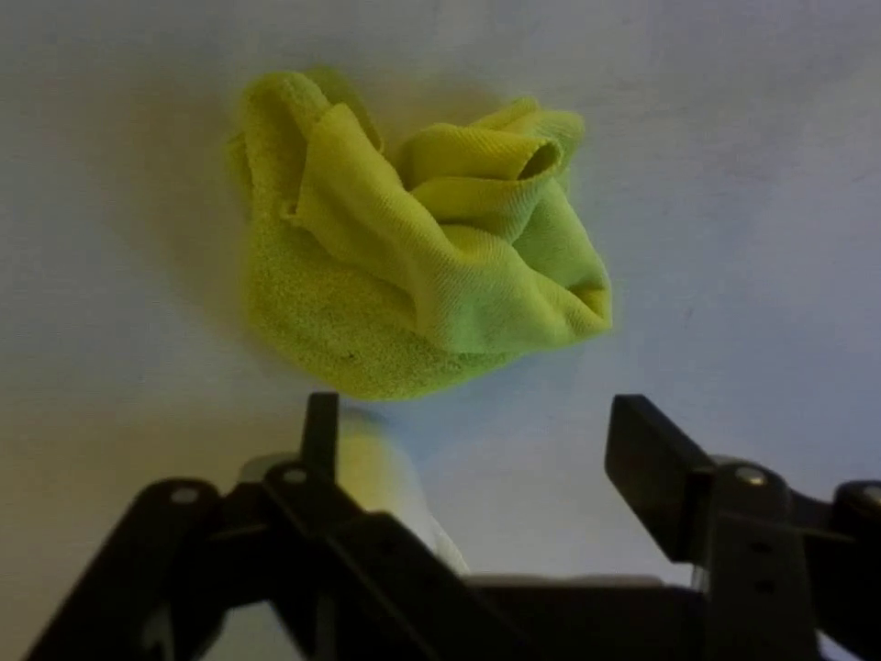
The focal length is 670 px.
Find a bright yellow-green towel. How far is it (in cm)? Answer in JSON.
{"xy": [426, 274], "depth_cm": 28.5}
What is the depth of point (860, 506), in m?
0.111
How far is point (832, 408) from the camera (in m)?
0.372
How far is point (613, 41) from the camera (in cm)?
30.9
